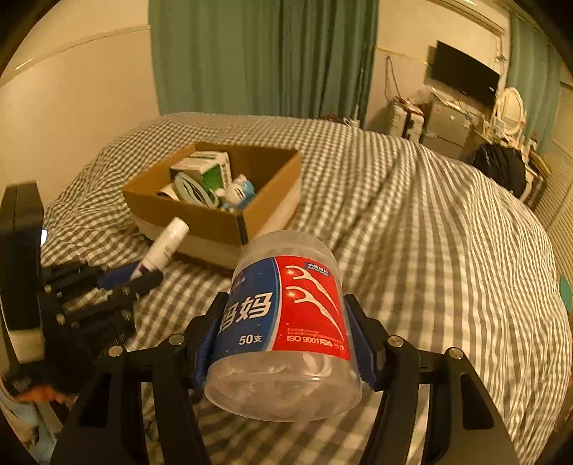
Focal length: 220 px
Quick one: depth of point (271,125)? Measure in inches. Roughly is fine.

24

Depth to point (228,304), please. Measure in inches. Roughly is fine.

4

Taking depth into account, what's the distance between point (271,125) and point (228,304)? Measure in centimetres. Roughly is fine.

63

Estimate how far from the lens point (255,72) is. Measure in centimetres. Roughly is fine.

137

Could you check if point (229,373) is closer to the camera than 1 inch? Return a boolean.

false

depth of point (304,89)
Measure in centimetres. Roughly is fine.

187

